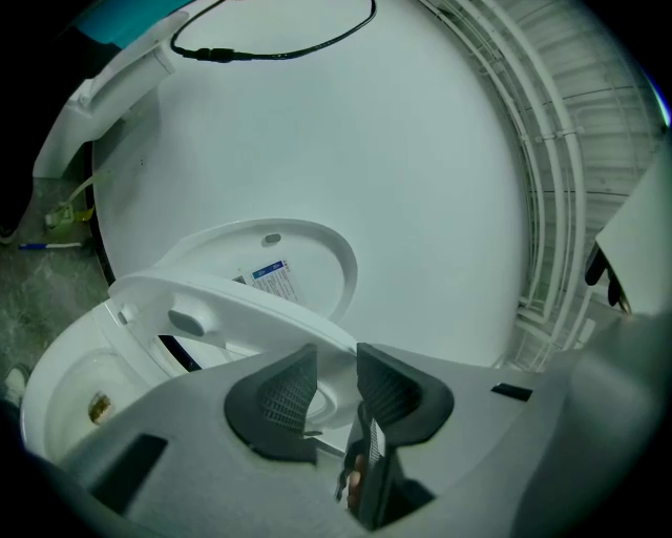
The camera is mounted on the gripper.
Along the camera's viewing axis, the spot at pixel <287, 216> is 0.346 metres out.
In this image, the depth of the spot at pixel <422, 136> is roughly 0.382 metres.
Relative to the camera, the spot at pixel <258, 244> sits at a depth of 0.330 metres.
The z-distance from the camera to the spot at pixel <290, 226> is 0.344 metres.
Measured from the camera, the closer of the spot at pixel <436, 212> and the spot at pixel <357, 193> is the spot at pixel <357, 193>.
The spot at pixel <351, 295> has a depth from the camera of 0.452 metres.
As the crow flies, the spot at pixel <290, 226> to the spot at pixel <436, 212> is 0.467 metres.
